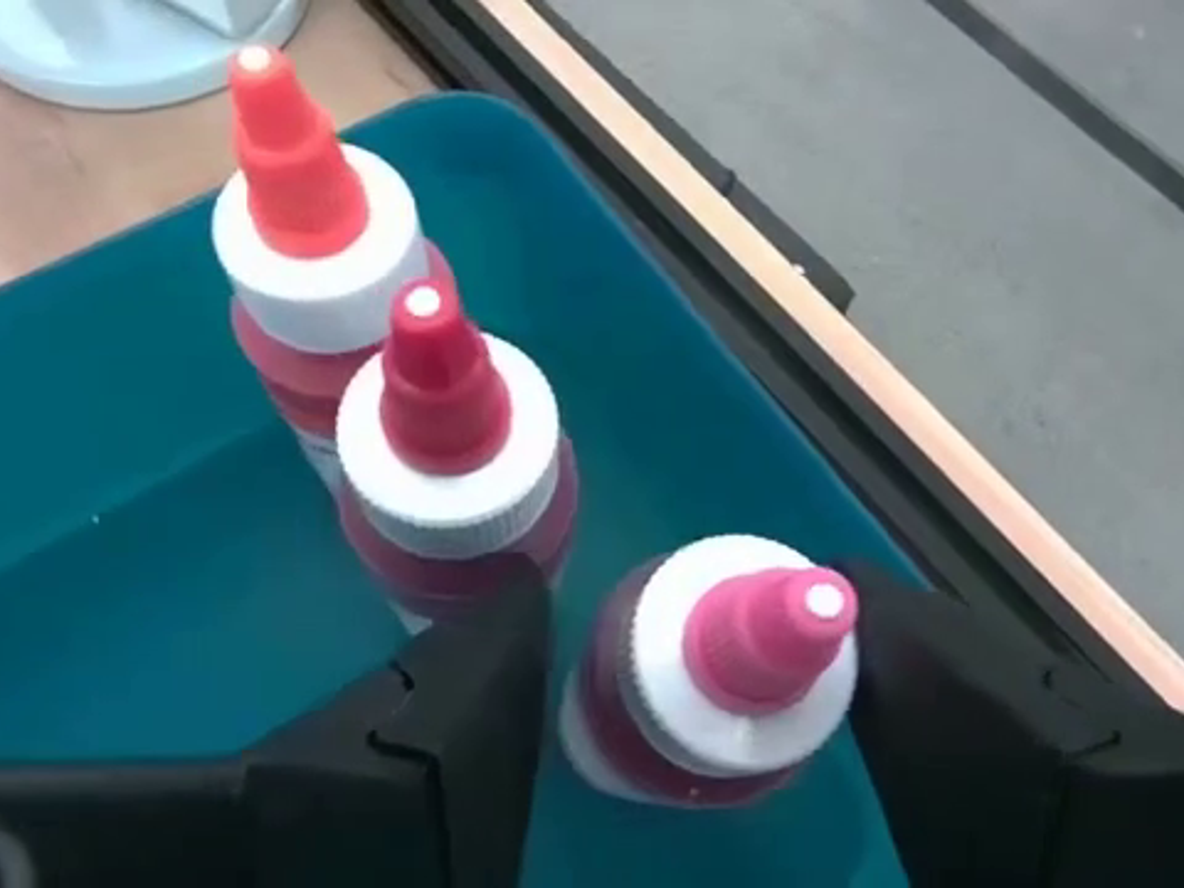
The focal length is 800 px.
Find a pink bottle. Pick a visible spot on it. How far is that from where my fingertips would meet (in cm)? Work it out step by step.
Where the fingertips would meet: pixel (691, 583), depth ≈ 10.9 cm
Pink bottle: pixel (706, 694), depth ≈ 8.6 cm
Forward = object depth − fingertip depth = 8.6 − 10.9 = -2.3 cm
Right of the fingertips ≈ 0.0 cm
Down from the fingertips ≈ 0.8 cm
Total distance = √(forward² + right² + down²) = √((-2.3)² + 0.0² + 0.8²) = 2.4 cm
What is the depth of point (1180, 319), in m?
1.289
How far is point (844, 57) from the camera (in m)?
1.460
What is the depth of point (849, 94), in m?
1.424
